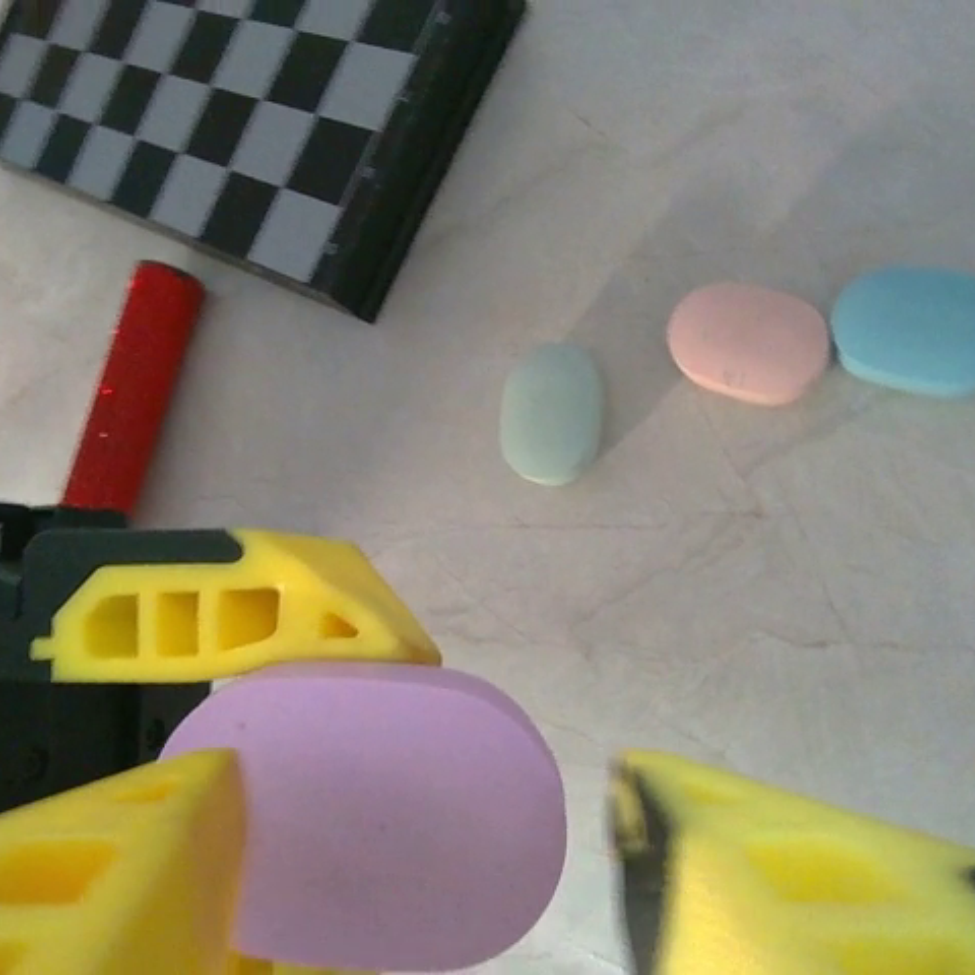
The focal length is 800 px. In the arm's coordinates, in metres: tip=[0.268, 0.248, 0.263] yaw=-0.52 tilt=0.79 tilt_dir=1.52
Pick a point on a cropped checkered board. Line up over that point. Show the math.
Cropped checkered board: pixel (283, 133)
Going straight down, the gripper lands at: (473, 776)
Offset right in the picture ≈ -0.168 m
Offset up in the picture ≈ 0.281 m
Picture right, in the arm's axes = (cos(yaw), sin(yaw)) = (cos(-0.52), sin(-0.52)) = (0.868, -0.497)
Picture up, in the arm's axes = (-sin(yaw), cos(yaw)) = (0.497, 0.868)
Move = offset right × picture right + offset up × picture up = -0.168 × (0.868, -0.497) + 0.281 × (0.497, 0.868) = (-0.006, 0.327) m
New position = tip + move = (0.268, 0.248) + (-0.006, 0.327) = (0.262, 0.575) m
Distance to move = √((-0.006)² + 0.327²) = 0.327 m
Already lined up (within 0.02 m)? 0.327 ≥ 0.02, so no
